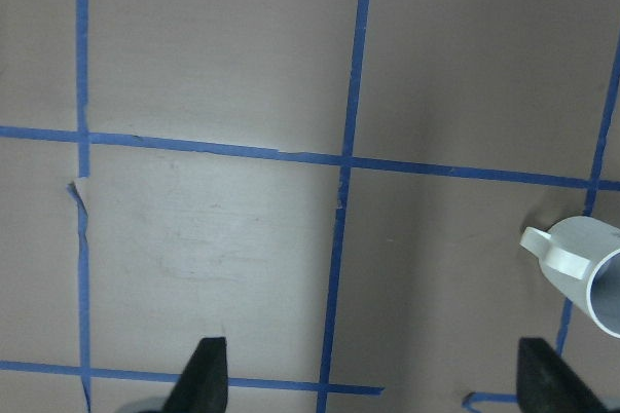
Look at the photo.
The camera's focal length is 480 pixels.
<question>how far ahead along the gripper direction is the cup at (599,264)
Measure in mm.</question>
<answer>221 mm ahead.</answer>
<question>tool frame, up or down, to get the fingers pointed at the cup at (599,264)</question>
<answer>For pointing at the cup at (599,264), the required vertical shift in the end effector's frame is down.</answer>
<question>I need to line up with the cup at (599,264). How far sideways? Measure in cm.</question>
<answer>20.5 cm right to line up with the cup at (599,264).</answer>
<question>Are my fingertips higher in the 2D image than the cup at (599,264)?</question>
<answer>No.</answer>
